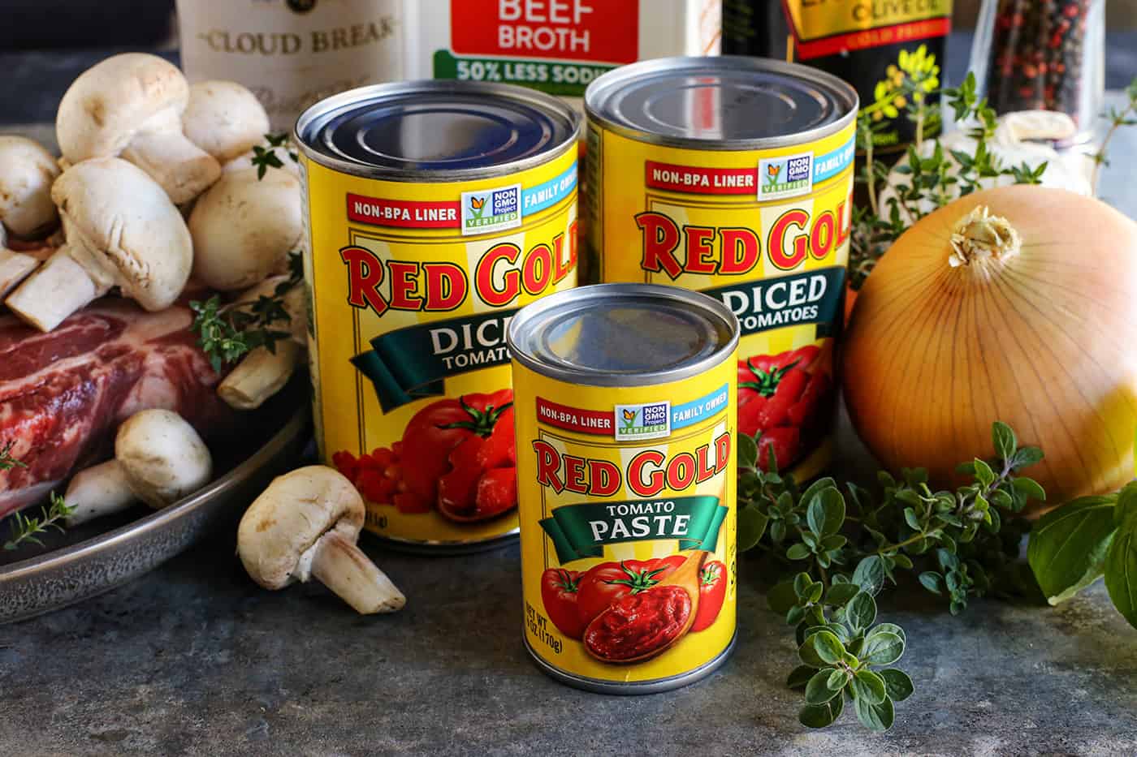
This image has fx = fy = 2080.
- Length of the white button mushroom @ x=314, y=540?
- 4.6cm
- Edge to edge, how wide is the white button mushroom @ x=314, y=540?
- 3.3cm
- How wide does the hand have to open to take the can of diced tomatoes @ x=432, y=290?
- 6.8cm
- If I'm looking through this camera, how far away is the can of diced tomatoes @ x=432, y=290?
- 52.7cm
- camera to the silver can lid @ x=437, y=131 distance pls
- 54.7cm
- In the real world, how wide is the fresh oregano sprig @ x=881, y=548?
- 5.3cm
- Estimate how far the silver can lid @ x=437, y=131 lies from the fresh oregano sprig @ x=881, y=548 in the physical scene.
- 15.8cm
